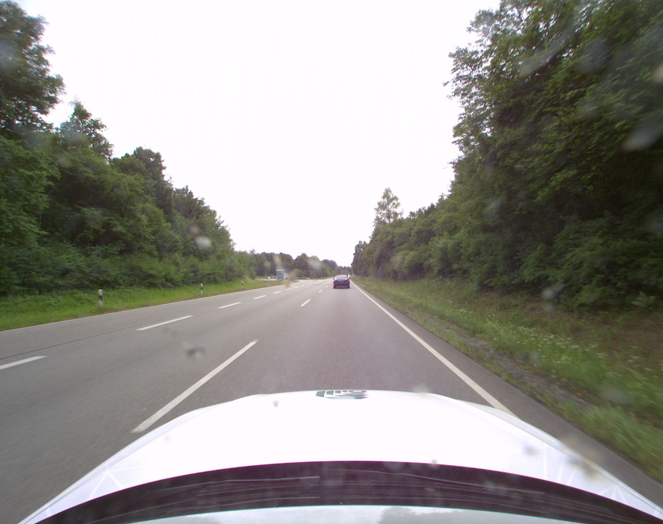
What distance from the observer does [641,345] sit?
5745mm

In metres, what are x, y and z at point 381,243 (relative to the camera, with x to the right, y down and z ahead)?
(7.70, -2.78, 47.69)

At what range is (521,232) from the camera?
12.3 m

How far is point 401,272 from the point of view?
33.3 m

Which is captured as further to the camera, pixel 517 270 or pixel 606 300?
pixel 517 270

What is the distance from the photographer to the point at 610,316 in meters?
7.14

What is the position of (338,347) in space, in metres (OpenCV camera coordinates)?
(0.15, 1.80, 6.55)

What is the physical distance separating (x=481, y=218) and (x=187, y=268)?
89.3ft

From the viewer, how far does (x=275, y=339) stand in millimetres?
7401

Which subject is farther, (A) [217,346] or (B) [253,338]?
(B) [253,338]

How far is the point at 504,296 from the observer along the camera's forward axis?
483 inches

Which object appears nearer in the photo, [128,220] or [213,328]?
[213,328]

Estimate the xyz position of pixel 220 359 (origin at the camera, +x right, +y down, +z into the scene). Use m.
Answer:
(-2.04, 1.76, 5.67)

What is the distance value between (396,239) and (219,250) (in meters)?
25.9

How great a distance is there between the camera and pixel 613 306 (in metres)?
7.44

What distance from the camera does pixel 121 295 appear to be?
66.6ft

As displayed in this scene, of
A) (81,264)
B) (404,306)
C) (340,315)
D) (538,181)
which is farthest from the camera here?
(81,264)

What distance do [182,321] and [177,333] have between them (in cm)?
247

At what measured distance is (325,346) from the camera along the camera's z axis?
6.55m

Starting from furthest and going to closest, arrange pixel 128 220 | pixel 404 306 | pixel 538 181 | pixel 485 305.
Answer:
pixel 128 220
pixel 404 306
pixel 485 305
pixel 538 181

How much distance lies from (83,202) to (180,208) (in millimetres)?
31193

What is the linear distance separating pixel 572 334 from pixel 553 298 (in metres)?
2.35

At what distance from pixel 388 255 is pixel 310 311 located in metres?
34.4
